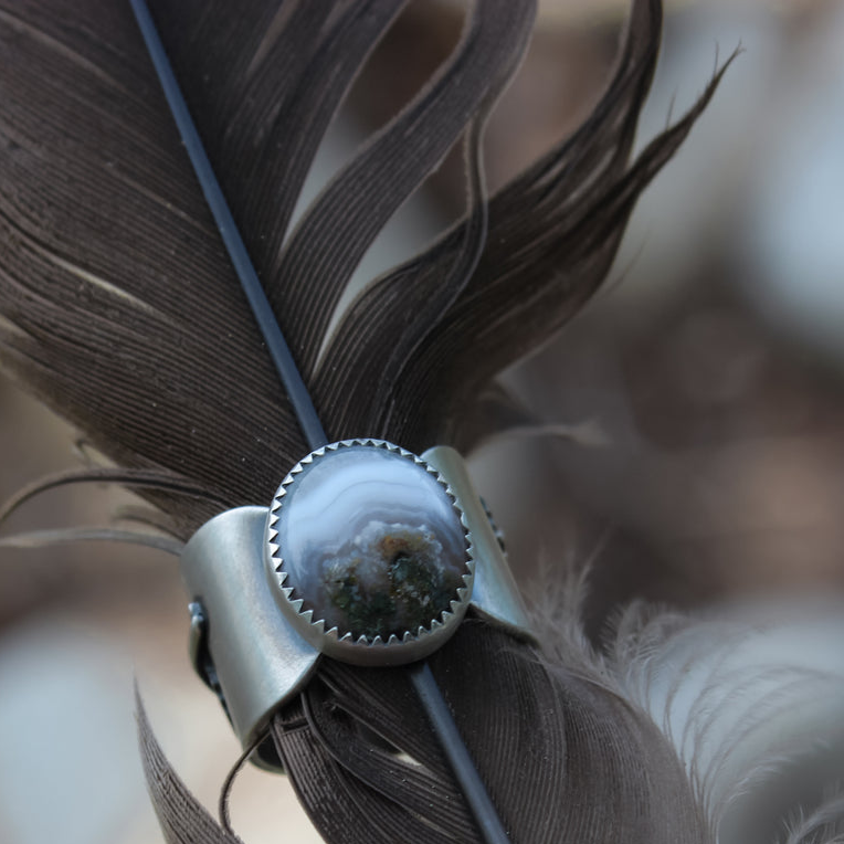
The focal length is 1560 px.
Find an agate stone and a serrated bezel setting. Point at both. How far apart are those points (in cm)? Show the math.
Agate stone: at (370, 542), depth ≈ 9.1 cm
Serrated bezel setting: at (337, 634), depth ≈ 9.2 cm
Difference in the image plane ≈ 0.6 cm
Depth difference = 9.2 − 9.1 = 0.1 cm
Straight-line distance = √(difference in the image plane² + depth difference²) = √(0.6² + 0.1²) = 0.6 cm
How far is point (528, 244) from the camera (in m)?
0.104
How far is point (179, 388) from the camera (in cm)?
10.0
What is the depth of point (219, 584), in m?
0.094
